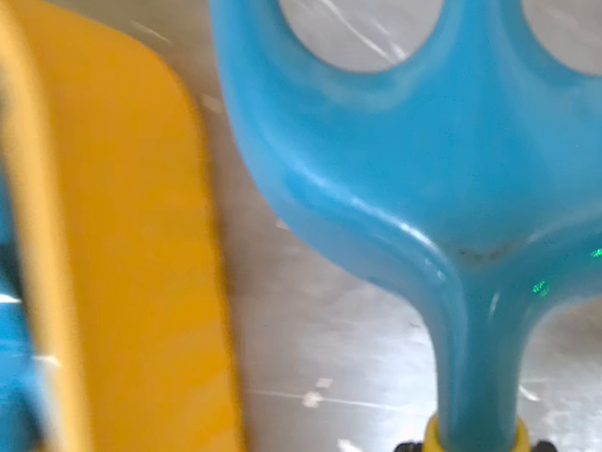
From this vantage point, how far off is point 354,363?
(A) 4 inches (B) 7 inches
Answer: (B)
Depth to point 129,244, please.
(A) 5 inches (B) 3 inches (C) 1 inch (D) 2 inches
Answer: (A)
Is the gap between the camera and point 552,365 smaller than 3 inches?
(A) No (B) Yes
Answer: (A)
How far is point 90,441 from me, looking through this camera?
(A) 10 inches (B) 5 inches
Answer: (B)
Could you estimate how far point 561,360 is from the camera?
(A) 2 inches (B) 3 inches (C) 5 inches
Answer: (C)
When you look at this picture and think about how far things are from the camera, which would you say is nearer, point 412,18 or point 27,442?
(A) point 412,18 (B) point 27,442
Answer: (A)
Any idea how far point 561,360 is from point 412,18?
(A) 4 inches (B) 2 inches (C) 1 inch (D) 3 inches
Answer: (A)
